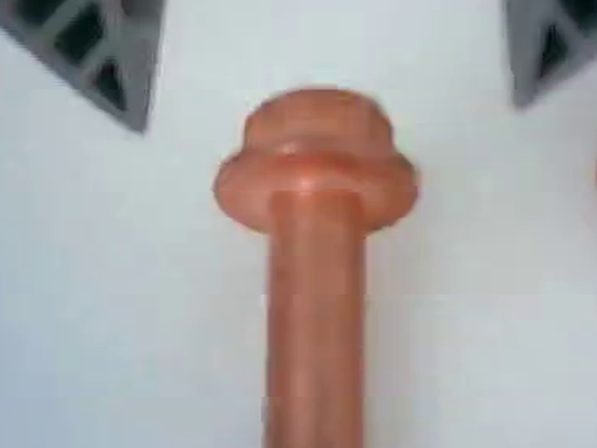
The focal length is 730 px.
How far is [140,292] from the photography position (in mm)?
181

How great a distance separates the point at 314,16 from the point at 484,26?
0.037m

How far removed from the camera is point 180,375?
19.6cm

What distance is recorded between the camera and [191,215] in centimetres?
17.3

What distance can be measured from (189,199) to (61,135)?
3.3 cm

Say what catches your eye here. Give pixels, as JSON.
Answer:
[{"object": "copper bolt", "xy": [316, 338]}]

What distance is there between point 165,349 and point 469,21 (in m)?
0.110

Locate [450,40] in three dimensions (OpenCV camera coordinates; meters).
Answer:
(0.033, -0.040, 0.162)

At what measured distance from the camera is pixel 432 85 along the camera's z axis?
0.167 meters

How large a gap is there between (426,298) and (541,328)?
36 millimetres

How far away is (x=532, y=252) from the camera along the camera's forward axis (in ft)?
0.634

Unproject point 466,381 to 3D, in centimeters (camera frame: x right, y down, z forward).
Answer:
(4.8, 4.5, 21.2)

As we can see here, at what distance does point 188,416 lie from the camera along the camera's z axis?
203 millimetres

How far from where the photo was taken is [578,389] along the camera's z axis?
219 mm

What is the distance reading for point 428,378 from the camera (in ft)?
0.686
